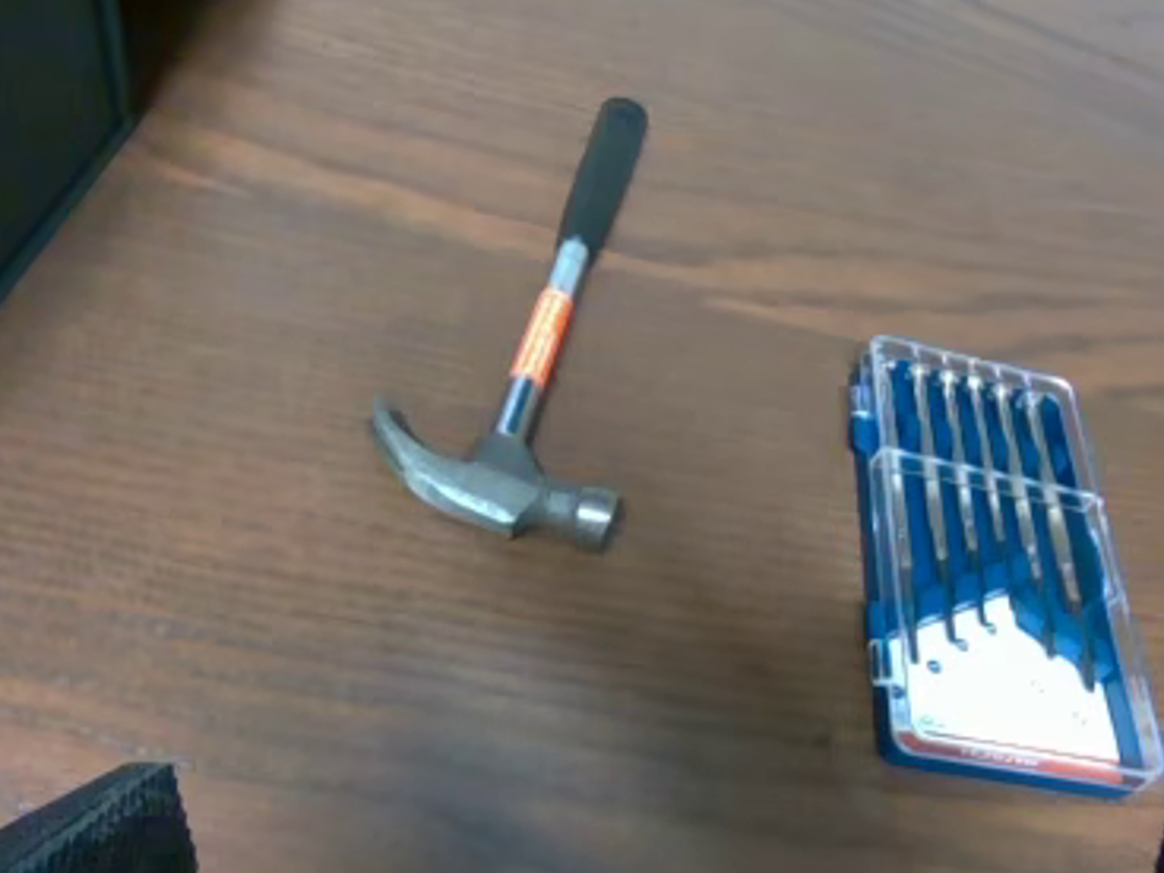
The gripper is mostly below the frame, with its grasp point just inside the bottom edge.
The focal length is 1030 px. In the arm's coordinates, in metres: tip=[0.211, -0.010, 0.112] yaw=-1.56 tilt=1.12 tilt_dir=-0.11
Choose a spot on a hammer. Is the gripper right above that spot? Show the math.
Hammer: at (491, 488)
Going straight down, the gripper lands: below the image
Error right in the image ≈ -0.016 m
Error up in the image ≈ 0.119 m
Image right, in the arm's axes = (cos(yaw), sin(yaw)) = (cos(-1.56), sin(-1.56)) = (0.011, -1.000)
Image up, in the arm's axes = (-sin(yaw), cos(yaw)) = (1.000, 0.011)
Move = error right × image right + error up × image up = -0.016 × (0.011, -1.000) + 0.119 × (1.000, 0.011) = (0.119, 0.017) m
New position = tip + move = (0.211, -0.010) + (0.119, 0.017) = (0.330, 0.007) m
Length of the move = √(0.119² + 0.017²) = 0.120 m
Lined up (within 0.02 m)? 0.120 ≥ 0.02, so no
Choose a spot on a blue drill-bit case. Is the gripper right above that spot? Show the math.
Blue drill-bit case: at (1004, 643)
Going straight down, the gripper lands: below the image
Error right in the image ≈ 0.121 m
Error up in the image ≈ 0.102 m
Image right, in the arm's axes = (cos(yaw), sin(yaw)) = (cos(-1.56), sin(-1.56)) = (0.011, -1.000)
Image up, in the arm's axes = (-sin(yaw), cos(yaw)) = (1.000, 0.011)
Move = error right × image right + error up × image up = 0.121 × (0.011, -1.000) + 0.102 × (1.000, 0.011) = (0.103, -0.120) m
New position = tip + move = (0.211, -0.010) + (0.103, -0.120) = (0.314, -0.130) m
Length of the move = √(0.103² + (-0.120)²) = 0.158 m
Lined up (within 0.02 m)? 0.158 ≥ 0.02, so no
